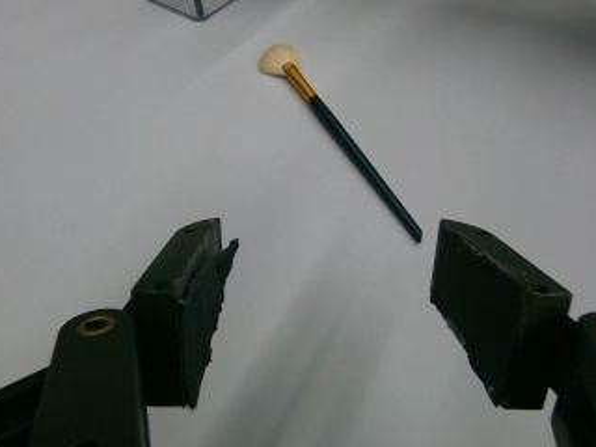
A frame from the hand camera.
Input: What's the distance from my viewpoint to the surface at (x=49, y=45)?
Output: 26.3 cm
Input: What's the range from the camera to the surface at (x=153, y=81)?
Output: 25.2 cm
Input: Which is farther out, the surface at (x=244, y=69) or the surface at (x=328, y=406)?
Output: The surface at (x=244, y=69)
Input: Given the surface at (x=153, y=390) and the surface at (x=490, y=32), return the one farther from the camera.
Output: The surface at (x=490, y=32)
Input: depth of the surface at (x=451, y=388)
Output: 16.2 cm
